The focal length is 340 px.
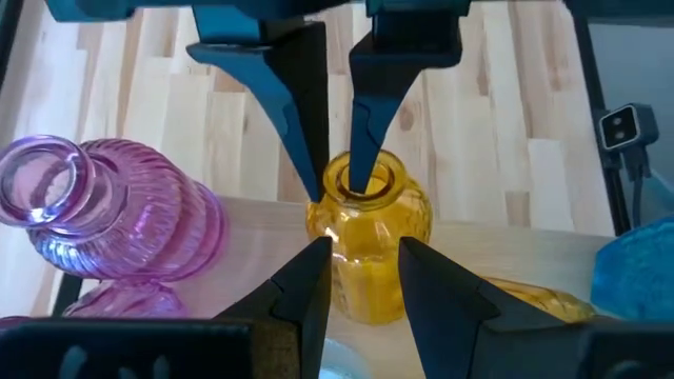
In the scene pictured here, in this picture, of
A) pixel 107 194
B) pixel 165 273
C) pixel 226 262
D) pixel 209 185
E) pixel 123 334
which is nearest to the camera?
pixel 123 334

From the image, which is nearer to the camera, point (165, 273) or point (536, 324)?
point (536, 324)

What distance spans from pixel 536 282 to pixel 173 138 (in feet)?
1.265

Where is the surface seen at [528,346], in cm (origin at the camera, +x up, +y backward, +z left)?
(-2.2, -4.7, -2.6)

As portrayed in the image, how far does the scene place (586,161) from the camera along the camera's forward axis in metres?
0.428

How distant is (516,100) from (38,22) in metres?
0.604

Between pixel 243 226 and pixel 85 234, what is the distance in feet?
0.374

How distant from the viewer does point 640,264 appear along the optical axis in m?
0.200

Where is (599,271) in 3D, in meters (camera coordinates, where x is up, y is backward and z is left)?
(-0.055, -0.235, -0.182)

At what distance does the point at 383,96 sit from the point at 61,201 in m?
0.107

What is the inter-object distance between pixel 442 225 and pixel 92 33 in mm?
469

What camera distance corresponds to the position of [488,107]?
0.436 metres

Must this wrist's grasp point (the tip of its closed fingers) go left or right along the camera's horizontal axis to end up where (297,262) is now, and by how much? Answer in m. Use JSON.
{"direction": "left", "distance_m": 0.020}

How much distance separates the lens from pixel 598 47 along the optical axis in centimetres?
48.6

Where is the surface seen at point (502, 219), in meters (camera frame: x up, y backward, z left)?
(-0.032, -0.400, -0.193)

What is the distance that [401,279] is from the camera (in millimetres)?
101

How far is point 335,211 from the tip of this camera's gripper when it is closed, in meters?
0.038

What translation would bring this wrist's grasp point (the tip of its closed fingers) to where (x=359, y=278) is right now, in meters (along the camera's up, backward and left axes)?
(-0.019, -0.039, 0.001)

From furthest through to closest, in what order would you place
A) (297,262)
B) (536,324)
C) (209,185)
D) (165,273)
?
(209,185) > (165,273) > (297,262) > (536,324)

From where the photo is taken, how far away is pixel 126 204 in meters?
0.130

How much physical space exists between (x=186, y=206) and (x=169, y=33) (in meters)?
0.365

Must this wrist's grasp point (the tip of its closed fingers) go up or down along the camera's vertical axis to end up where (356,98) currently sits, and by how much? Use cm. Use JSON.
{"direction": "up", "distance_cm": 5.0}

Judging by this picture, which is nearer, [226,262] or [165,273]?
[165,273]

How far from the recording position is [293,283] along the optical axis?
0.071 metres

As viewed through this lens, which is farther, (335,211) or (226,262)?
(226,262)

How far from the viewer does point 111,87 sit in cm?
40.0

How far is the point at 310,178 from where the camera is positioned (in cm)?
14.1
